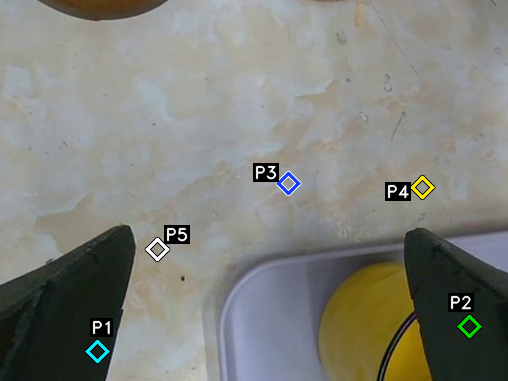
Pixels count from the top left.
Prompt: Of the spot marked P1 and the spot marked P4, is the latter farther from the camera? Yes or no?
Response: Yes

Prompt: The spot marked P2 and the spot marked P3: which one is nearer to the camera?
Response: spot marked P2

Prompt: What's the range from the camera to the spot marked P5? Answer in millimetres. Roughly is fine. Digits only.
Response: 245

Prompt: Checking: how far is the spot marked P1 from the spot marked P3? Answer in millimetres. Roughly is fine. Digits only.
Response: 155

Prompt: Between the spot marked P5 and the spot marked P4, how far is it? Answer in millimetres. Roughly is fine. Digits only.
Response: 155

